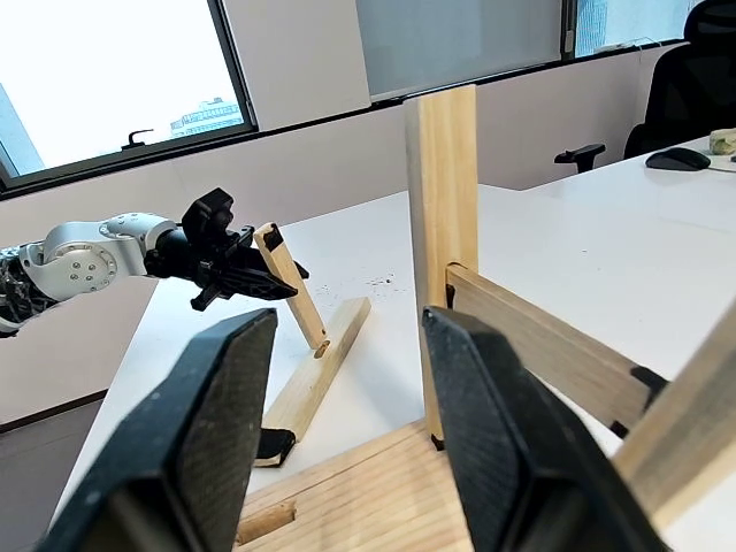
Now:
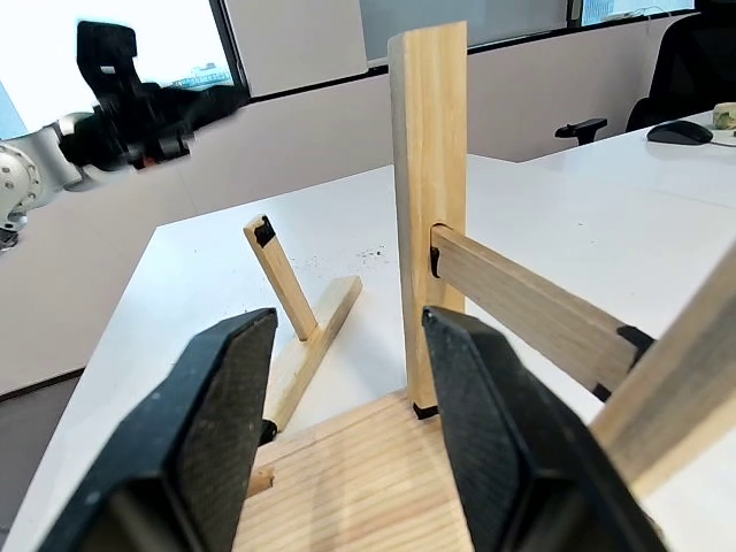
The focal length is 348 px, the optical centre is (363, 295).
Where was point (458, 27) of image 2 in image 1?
[468, 90]
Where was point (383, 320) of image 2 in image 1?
[395, 348]
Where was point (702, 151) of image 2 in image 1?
[700, 177]
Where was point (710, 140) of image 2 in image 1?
[707, 166]
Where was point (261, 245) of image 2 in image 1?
moved
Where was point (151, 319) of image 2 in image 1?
[167, 349]
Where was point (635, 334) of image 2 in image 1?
[647, 374]
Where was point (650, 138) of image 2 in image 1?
[649, 165]
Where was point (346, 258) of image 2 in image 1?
[356, 286]
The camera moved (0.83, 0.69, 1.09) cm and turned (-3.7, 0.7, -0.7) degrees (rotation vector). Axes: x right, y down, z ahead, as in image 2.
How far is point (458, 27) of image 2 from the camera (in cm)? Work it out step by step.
Same point in image 1: (468, 90)
Lens distortion: small
With the camera's turn undone = (468, 90) rotated by (3.7, -0.7, 0.7) degrees = (470, 61)
Shift in y = 61 - 27 = 34 px
Pixels from centre = 61 - 295 = -234 px
Depth = (focal length * move down - pixels from centre * move ahead) / shift = (348 * 0.69 - (-234) * 1.09) / 34 = (240.12 - (-255.06)) / 34 = 495.18 / 34 = 14.6 cm
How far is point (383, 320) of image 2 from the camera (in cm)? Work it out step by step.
Same point in image 1: (395, 348)
Lens distortion: small
With the camera's turn undone = (395, 348) rotated by (3.7, -0.7, 0.7) degrees = (390, 326)
Shift in x = 390 - 383 = 7 px, too small to triangulate
Estimated depth: about 36.3 cm
